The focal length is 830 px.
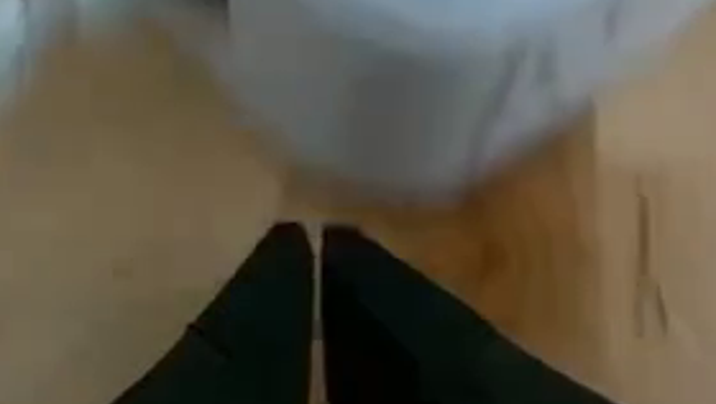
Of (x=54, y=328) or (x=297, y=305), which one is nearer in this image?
(x=297, y=305)

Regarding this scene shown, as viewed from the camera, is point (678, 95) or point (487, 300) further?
point (678, 95)

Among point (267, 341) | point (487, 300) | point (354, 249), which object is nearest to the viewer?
point (267, 341)

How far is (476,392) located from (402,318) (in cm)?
1.4

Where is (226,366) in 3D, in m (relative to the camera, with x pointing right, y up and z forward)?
(-0.011, -0.013, 0.068)

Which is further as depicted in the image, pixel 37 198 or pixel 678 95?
pixel 678 95

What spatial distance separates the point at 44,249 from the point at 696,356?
89 mm

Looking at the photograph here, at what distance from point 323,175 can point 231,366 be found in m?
0.059

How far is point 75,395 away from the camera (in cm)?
10.4

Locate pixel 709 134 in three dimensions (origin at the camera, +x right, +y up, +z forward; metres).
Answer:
(0.054, 0.011, 0.137)

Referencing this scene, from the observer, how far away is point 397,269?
92 millimetres

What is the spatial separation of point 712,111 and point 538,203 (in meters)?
0.036

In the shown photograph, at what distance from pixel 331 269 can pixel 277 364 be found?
23mm

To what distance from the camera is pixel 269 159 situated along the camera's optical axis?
124mm

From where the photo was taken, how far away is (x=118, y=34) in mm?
132

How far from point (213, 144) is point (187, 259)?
0.019 meters

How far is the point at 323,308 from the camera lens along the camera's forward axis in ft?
0.302

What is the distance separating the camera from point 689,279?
0.407 ft

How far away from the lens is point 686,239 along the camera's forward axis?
0.127m

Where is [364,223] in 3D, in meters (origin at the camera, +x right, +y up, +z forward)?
(0.000, -0.003, 0.121)

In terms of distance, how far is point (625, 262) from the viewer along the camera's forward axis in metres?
0.124

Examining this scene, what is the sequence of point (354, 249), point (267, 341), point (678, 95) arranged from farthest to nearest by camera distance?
point (678, 95) > point (354, 249) > point (267, 341)

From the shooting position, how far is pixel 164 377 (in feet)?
0.218
